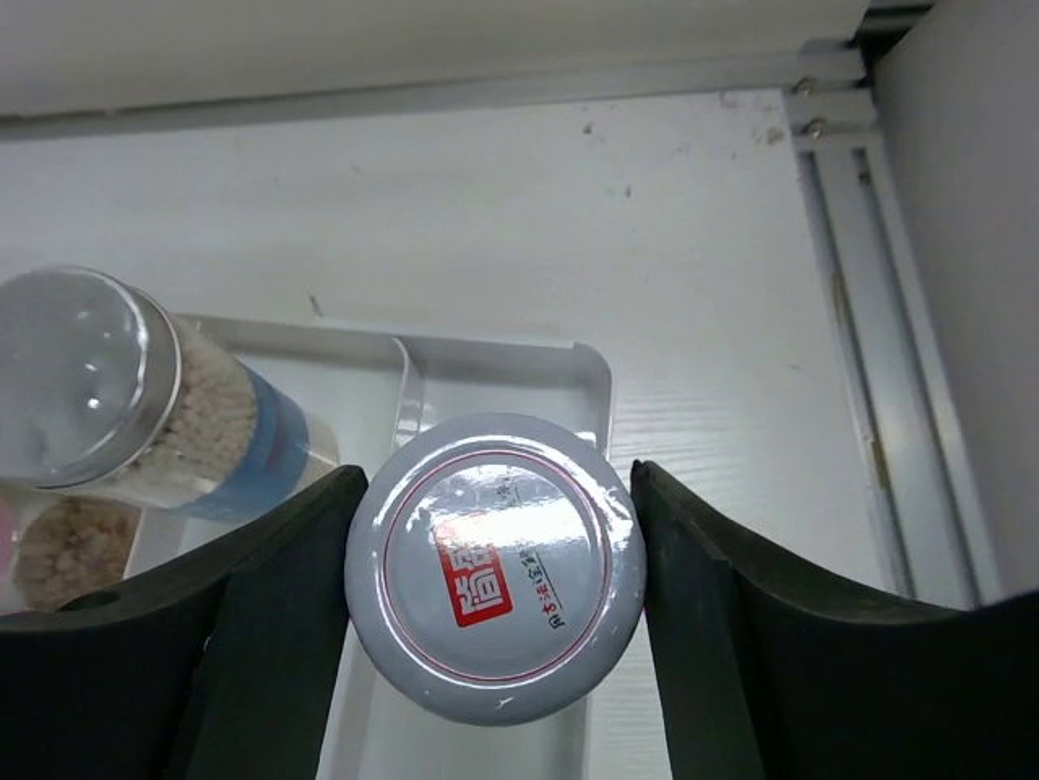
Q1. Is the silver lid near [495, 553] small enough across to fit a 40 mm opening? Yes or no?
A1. No.

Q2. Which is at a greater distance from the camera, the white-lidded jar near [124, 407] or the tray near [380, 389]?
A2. tray

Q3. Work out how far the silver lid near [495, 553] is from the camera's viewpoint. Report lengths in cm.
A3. 12.0

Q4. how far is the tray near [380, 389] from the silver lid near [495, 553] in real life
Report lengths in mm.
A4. 200

